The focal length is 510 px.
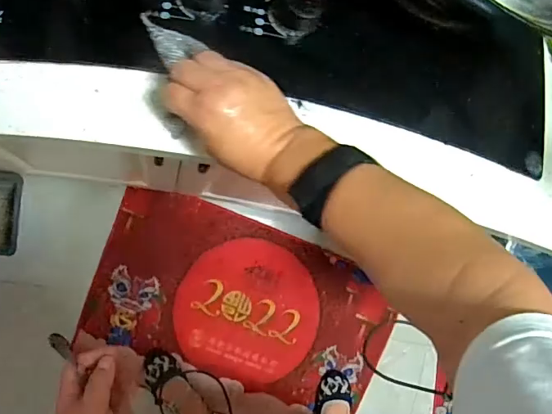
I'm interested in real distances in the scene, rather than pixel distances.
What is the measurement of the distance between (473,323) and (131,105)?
0.353m

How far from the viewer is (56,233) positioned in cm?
110.8

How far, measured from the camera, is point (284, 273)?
126.8 centimetres

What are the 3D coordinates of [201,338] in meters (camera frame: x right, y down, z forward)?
(-0.183, 0.324, 1.204)

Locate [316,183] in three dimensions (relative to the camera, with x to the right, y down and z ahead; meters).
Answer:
(0.031, -0.018, 0.384)

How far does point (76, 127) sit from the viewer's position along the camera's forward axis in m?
0.453

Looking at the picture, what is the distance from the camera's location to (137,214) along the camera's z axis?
120.8 cm

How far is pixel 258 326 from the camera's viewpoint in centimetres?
125.6

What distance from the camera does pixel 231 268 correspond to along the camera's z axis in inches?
48.94

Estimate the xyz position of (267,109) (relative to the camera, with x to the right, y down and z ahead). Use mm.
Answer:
(-5, -83, 427)

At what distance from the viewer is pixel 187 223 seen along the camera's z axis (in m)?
1.218

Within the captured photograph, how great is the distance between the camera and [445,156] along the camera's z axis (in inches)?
21.03

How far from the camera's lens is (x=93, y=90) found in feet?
1.516

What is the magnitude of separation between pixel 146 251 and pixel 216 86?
0.867 m
